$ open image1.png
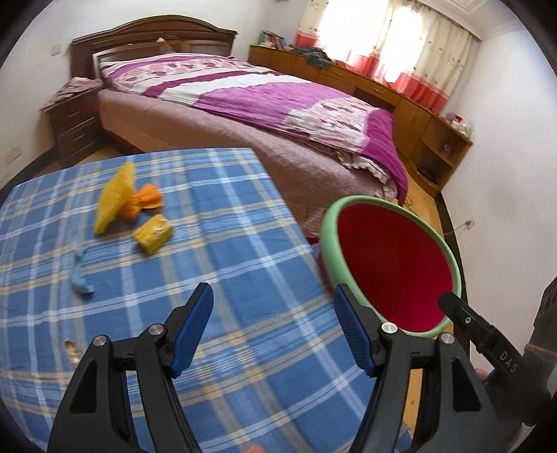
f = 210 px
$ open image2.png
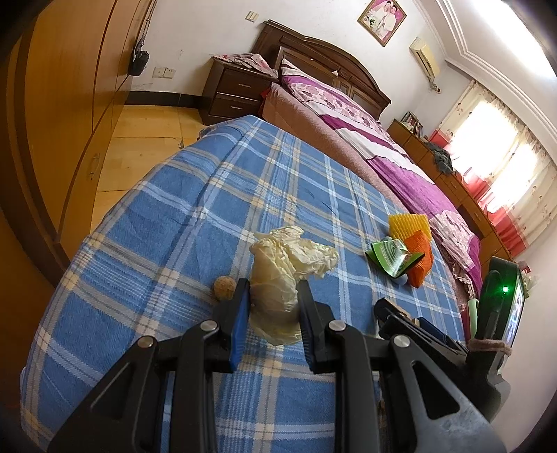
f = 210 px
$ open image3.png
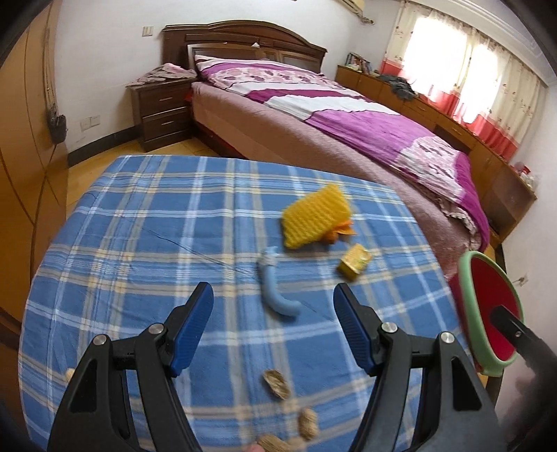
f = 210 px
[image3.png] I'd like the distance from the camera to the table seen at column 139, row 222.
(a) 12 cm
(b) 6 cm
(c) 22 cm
(c)
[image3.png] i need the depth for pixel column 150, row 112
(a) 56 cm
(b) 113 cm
(b)
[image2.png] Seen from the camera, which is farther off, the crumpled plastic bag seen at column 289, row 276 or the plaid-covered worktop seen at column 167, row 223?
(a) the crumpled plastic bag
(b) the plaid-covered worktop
(b)
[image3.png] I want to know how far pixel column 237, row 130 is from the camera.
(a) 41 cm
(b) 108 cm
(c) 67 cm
(b)
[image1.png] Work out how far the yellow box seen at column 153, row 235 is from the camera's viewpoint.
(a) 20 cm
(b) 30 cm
(a)
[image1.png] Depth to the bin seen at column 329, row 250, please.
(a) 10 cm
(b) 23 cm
(b)
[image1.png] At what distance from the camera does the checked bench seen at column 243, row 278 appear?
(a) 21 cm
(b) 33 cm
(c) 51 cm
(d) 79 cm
(a)
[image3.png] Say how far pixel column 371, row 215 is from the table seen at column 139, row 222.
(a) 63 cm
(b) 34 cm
(b)
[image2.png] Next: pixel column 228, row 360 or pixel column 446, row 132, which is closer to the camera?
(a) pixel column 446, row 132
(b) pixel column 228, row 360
(b)
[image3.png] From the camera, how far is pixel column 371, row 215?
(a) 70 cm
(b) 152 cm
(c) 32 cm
(c)
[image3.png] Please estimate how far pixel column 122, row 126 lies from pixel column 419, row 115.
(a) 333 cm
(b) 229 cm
(a)
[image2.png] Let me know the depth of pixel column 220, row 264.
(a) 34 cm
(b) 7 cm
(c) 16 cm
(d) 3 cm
(c)
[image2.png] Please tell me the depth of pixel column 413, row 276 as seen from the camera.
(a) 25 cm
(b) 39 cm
(a)
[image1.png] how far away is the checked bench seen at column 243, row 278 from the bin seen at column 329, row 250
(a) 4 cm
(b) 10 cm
(b)
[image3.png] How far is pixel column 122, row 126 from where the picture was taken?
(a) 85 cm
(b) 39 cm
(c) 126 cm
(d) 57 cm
(c)
